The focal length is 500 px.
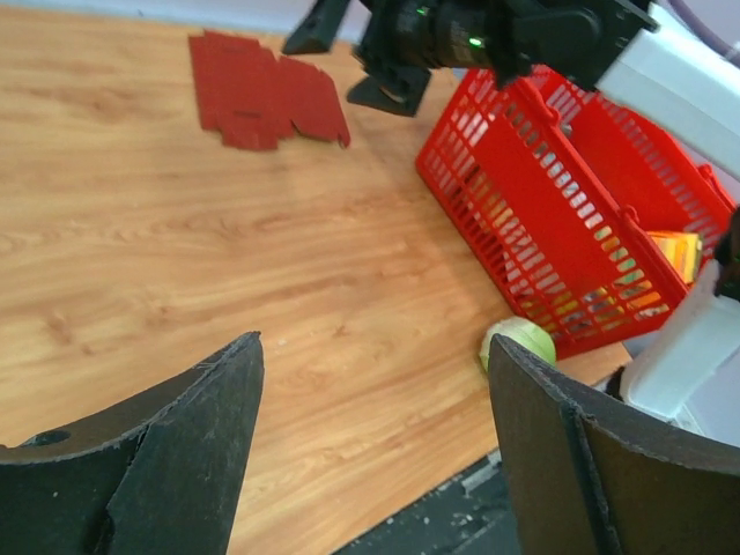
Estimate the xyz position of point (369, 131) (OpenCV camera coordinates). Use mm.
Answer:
(-1, -233, 799)

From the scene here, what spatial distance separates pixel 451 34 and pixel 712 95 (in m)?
0.185

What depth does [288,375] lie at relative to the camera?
53.6 centimetres

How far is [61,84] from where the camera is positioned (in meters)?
0.577

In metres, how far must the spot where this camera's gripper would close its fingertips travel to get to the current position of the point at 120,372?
0.393

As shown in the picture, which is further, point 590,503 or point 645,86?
point 645,86

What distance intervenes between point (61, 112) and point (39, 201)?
125 mm

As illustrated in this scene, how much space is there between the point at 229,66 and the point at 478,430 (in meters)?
0.604

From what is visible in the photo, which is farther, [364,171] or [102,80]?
[364,171]

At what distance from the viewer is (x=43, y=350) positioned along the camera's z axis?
43.9cm

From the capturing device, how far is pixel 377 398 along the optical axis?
57.4 cm

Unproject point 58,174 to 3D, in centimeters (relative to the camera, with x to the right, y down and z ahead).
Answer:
(-32.5, -10.8, 52.4)

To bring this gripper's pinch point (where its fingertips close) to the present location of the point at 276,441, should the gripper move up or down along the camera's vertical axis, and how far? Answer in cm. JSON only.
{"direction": "down", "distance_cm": 14.4}

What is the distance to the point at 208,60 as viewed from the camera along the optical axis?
0.703 metres

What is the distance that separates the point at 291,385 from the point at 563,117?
2.182 ft

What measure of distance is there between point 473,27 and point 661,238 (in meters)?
0.475

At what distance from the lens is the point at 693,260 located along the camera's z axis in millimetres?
725

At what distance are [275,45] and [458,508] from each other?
71.6 cm

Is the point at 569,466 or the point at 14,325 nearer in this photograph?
the point at 569,466

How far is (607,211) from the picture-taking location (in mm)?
569

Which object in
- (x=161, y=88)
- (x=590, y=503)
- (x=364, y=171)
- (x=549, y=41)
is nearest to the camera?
(x=590, y=503)

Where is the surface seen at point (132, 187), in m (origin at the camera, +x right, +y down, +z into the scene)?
(-0.263, -0.099, 0.556)

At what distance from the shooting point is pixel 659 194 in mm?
790

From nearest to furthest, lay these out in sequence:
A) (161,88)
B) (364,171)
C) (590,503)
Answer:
1. (590,503)
2. (161,88)
3. (364,171)

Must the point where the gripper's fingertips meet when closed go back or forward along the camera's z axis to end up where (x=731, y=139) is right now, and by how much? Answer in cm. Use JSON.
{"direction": "forward", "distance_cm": 19.0}

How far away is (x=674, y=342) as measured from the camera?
18.68 inches

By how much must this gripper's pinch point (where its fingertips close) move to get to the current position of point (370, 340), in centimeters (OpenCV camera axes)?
(0.0, 5.8, 45.8)
